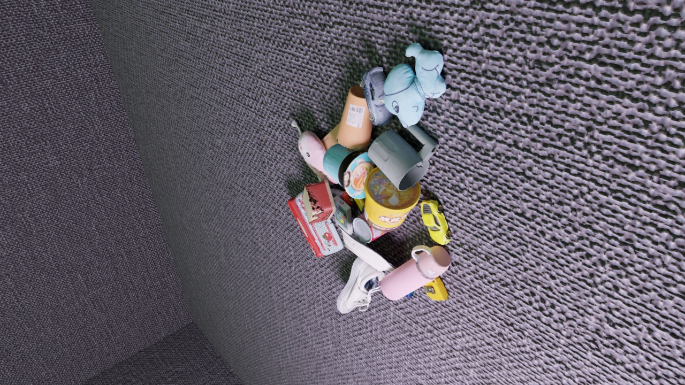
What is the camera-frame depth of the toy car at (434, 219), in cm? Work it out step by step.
Edge pixels: (427, 200), (443, 245)
Actual span parallel to the image plane ≈ 10.2 cm
Apparent span = sqrt((443 - 427)^2 + (245 - 200)^2) = 48 px
Focal length ≈ 490 px
Distance from the camera = focal length * actual span / apparent span = 490 * 10.2 / 48 = 104.1 cm
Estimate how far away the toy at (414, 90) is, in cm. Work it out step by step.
Edge pixels: (440, 52), (389, 111)
Actual span parallel to the image plane ≈ 14.6 cm
Apparent span = sqrt((440 - 389)^2 + (111 - 52)^2) = 78 px
Distance from the camera = focal length * actual span / apparent span = 490 * 14.6 / 78 = 91.7 cm
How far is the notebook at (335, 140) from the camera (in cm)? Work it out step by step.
Edge pixels: (370, 124), (361, 210)
Actual span parallel to the image plane ≈ 21.2 cm
Apparent span = sqrt((370 - 361)^2 + (210 - 124)^2) = 86 px
Distance from the camera = focal length * actual span / apparent span = 490 * 21.2 / 86 = 120.8 cm
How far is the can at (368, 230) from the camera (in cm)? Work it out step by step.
Edge pixels: (353, 219), (377, 238)
Actual span parallel to the image plane ≈ 7.3 cm
Apparent span = sqrt((377 - 353)^2 + (238 - 219)^2) = 31 px
Distance from the camera = focal length * actual span / apparent span = 490 * 7.3 / 31 = 115.4 cm
